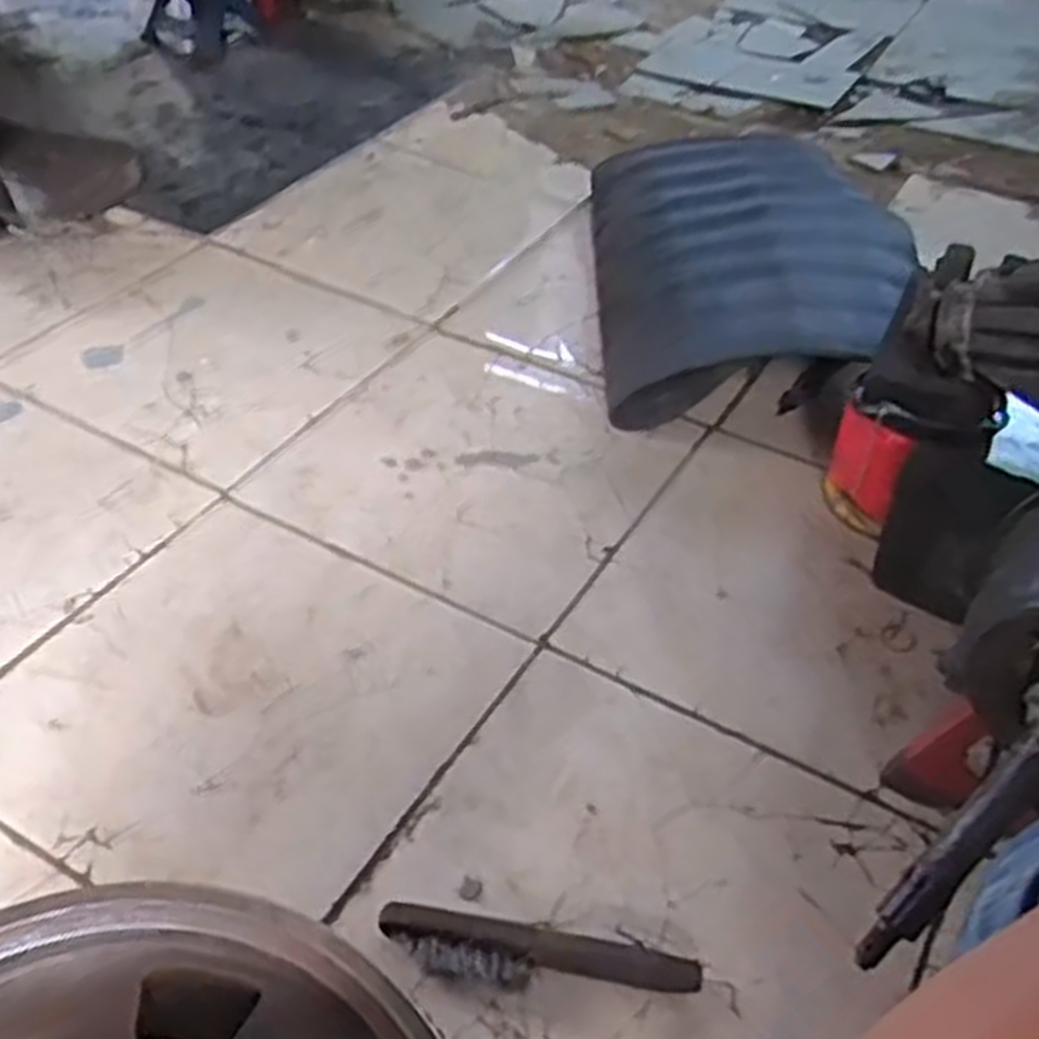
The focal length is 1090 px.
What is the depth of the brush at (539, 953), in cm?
82.0
